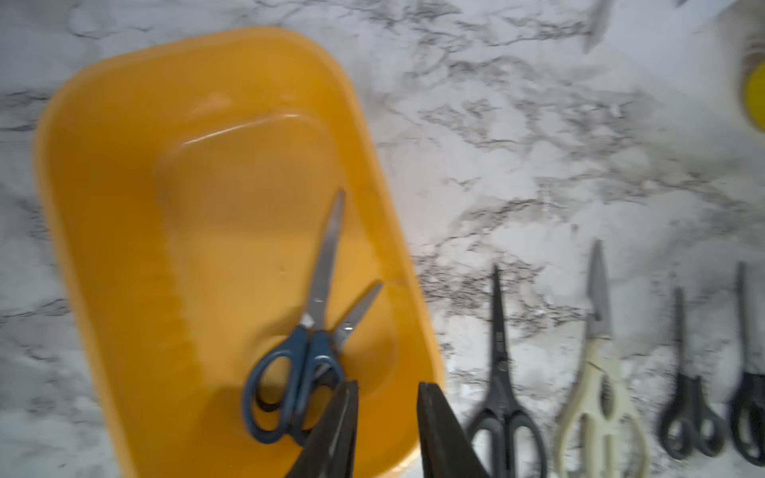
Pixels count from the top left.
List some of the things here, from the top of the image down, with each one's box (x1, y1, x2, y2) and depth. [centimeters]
- orange plastic tray: [35, 28, 443, 478], 19.9 cm
- blue scissors: [241, 190, 382, 446], 19.2 cm
- white scissors: [556, 241, 651, 478], 22.5 cm
- black scissors: [466, 266, 547, 478], 21.5 cm
- black scissors: [658, 288, 727, 460], 23.9 cm

